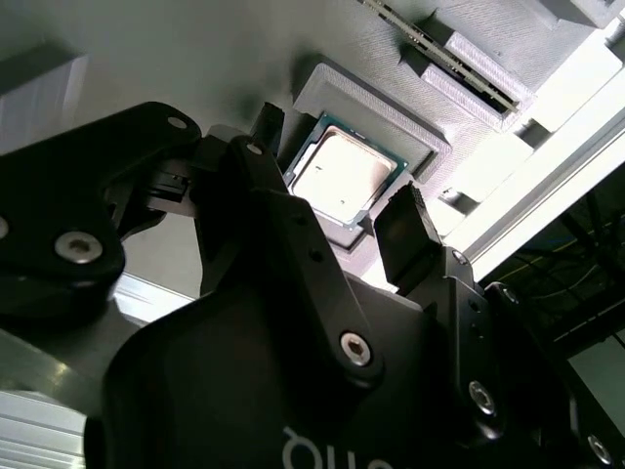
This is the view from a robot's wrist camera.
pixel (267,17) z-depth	0.124 m
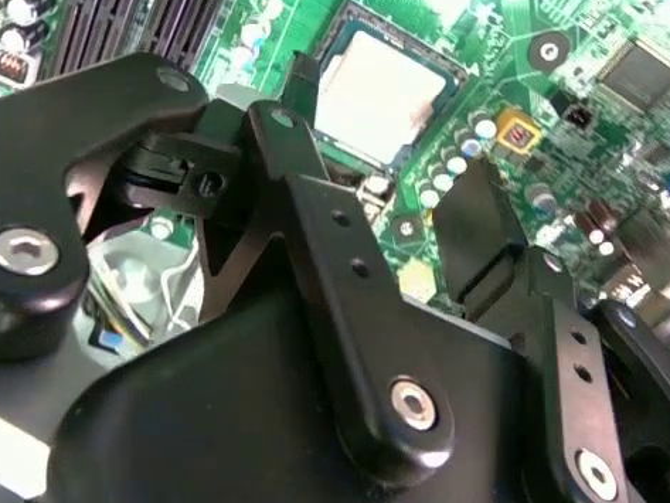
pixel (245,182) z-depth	0.110 m
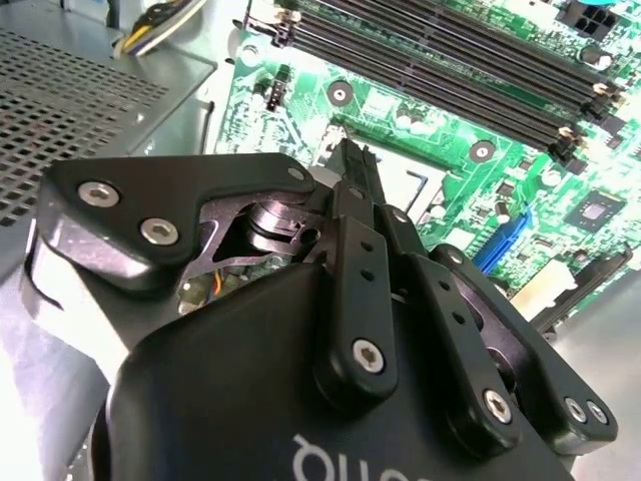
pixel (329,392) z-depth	0.066 m
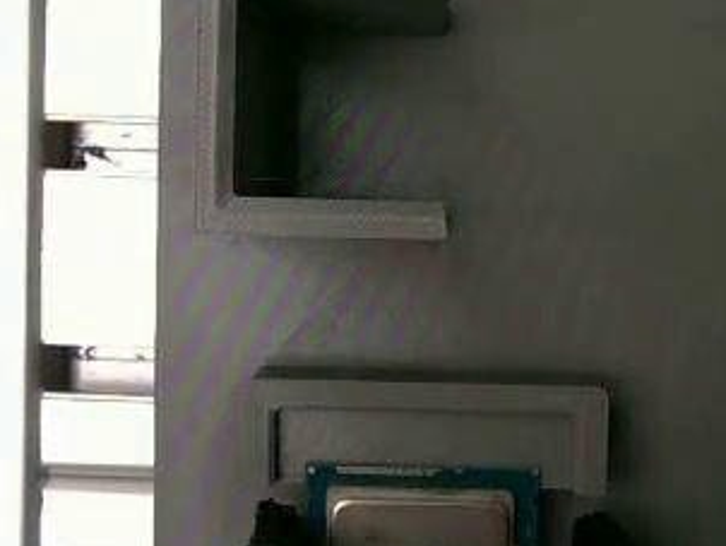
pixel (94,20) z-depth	0.168 m
